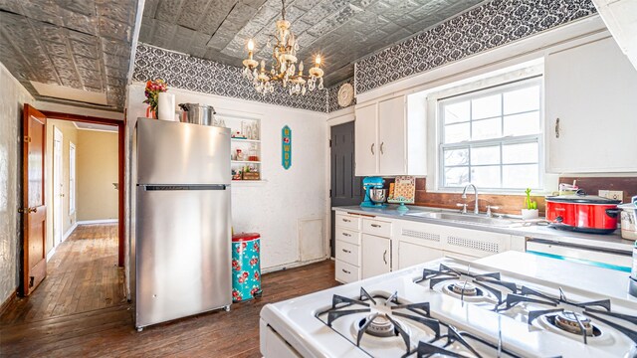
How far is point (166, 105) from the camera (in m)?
2.664
